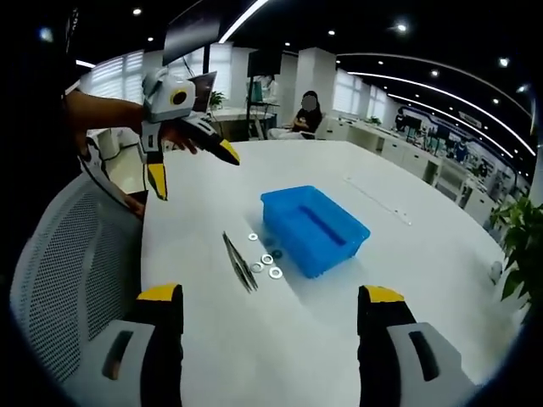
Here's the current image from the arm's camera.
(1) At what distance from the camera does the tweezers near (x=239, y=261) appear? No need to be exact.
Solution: 256 mm
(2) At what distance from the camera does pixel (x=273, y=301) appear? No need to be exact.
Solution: 208 mm
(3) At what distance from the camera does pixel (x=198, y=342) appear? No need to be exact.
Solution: 146 mm
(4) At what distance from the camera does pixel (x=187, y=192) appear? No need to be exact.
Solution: 398 mm
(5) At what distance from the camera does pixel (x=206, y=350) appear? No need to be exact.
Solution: 140 mm
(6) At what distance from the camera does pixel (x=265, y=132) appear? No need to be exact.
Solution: 2377 mm
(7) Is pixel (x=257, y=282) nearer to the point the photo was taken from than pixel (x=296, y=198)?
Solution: yes
